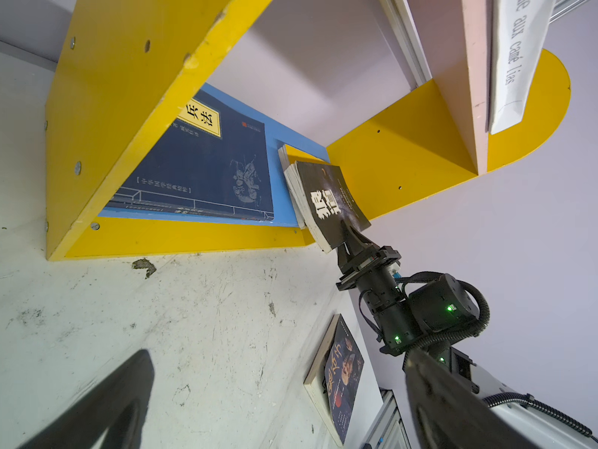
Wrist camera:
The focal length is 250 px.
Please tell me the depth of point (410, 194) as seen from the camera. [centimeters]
52.2 centimeters
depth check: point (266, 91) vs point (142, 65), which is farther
point (266, 91)
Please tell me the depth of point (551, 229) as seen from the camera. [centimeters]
59.5 centimeters
